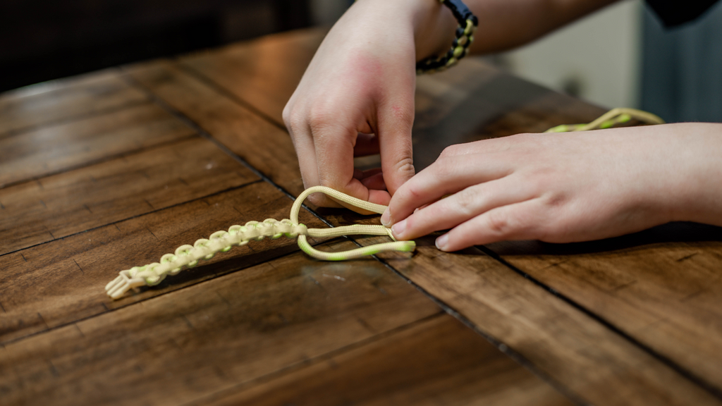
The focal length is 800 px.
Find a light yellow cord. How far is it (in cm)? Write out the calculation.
Location: (259, 234)
Opposite edges: (106, 286), (413, 242)
Apparent span = √((413 − 106)² + (286 − 242)²) = 310 px
True span ≈ 15.5 cm
Distance = focal length × true span ÷ apparent span = 800 × 15.5 ÷ 310 = 40.0 cm
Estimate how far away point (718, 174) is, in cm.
39.2
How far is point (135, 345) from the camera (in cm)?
35.7
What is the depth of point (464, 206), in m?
0.400
